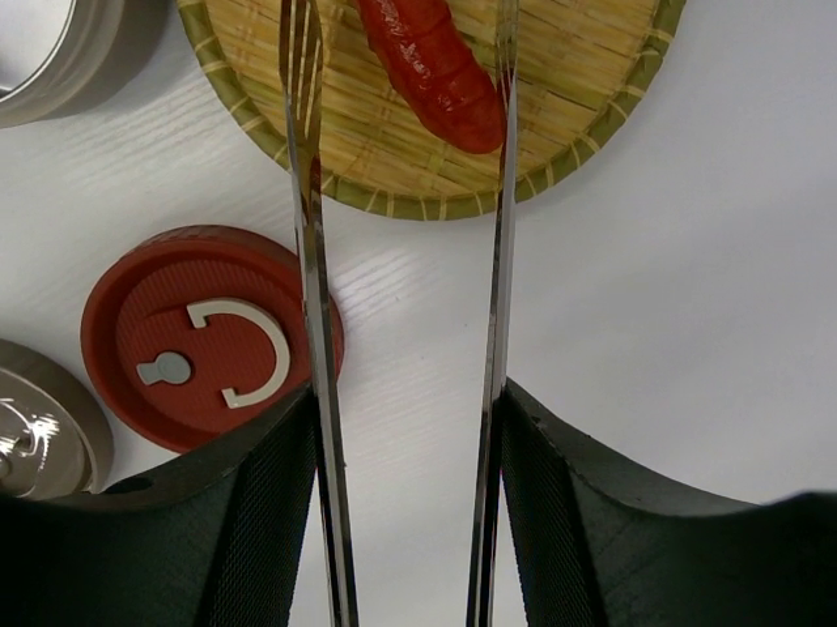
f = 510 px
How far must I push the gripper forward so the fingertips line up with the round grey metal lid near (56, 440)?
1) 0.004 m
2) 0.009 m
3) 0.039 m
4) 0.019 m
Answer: 3) 0.039 m
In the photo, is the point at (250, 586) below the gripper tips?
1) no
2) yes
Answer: 2) yes
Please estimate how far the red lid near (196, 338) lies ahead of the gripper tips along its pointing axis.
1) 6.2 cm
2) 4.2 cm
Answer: 1) 6.2 cm
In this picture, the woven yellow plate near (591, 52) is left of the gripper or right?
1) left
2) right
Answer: 2) right
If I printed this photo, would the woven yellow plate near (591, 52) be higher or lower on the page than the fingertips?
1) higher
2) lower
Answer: 1) higher
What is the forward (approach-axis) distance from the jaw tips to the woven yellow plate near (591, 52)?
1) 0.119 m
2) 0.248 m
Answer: 1) 0.119 m
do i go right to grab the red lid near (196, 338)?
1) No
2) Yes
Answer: 1) No
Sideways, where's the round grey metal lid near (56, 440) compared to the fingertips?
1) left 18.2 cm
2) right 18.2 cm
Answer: 1) left 18.2 cm
